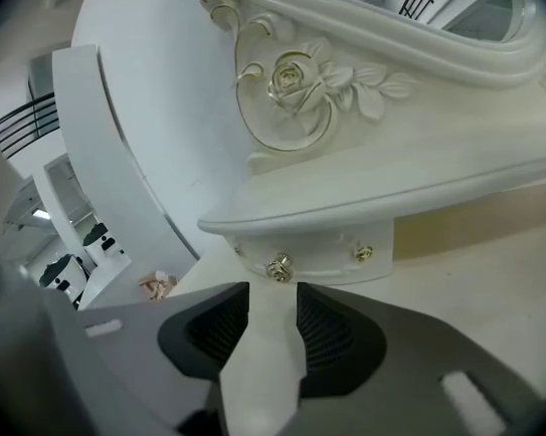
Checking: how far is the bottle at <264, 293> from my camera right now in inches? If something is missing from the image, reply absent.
absent
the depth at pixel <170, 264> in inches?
The depth is 25.7 in.
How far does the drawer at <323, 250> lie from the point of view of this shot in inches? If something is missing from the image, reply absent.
The depth is 4.3 in.
